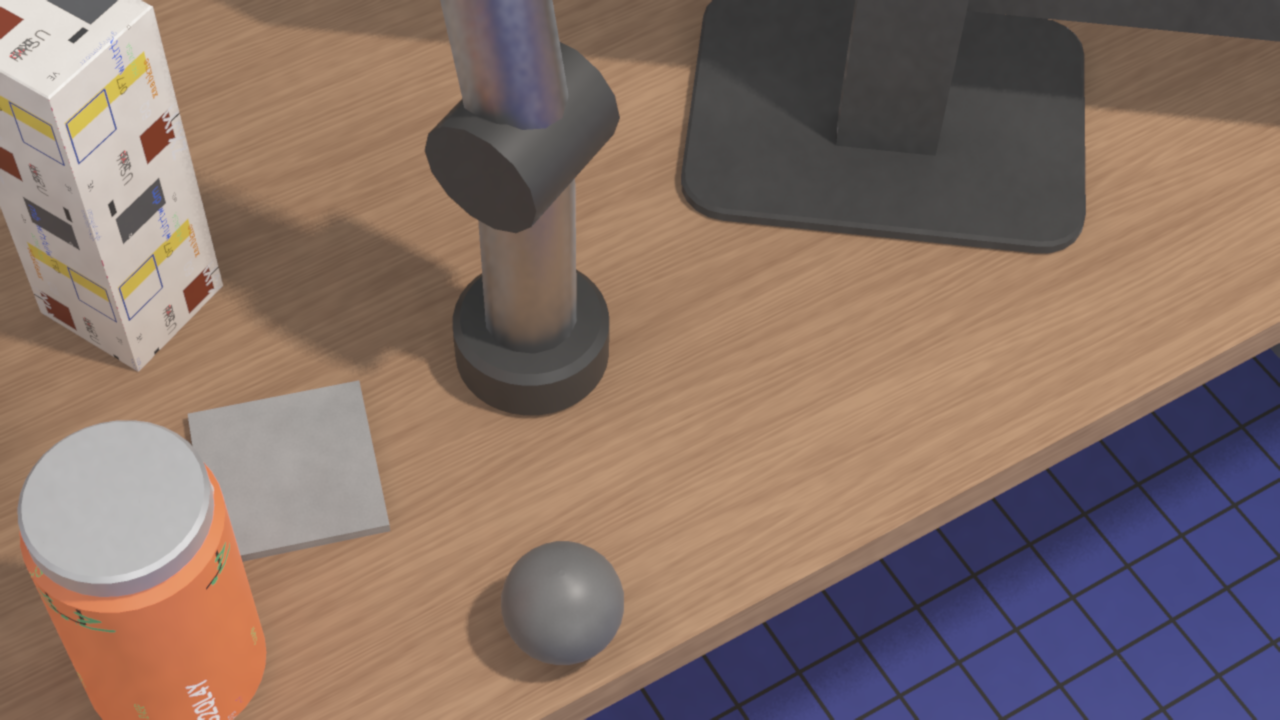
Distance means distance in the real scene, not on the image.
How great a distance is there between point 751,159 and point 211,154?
29.8 cm

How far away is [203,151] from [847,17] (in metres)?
0.37

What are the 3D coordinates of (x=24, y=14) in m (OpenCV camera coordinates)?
(-0.270, -0.152, 0.886)

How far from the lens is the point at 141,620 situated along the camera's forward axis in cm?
81.1

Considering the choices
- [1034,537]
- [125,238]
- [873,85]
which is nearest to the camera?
[125,238]

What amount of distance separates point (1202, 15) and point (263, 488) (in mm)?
533

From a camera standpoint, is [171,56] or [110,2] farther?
[171,56]

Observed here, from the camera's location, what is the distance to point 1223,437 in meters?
1.80

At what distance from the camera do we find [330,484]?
0.99m

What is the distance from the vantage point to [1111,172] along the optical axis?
1117 mm

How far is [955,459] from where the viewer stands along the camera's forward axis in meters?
1.01

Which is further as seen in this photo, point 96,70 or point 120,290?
point 120,290

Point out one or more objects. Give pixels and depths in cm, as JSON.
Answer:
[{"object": "tile", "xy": [294, 469], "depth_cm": 99.0}, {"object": "box", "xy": [100, 174], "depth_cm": 91.7}]

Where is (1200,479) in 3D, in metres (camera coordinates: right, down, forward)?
(0.494, 0.105, 1.775)

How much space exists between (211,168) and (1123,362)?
0.50 metres

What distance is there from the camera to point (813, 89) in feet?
3.72

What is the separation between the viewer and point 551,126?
34.25 inches

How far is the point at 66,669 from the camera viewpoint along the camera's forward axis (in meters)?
0.93
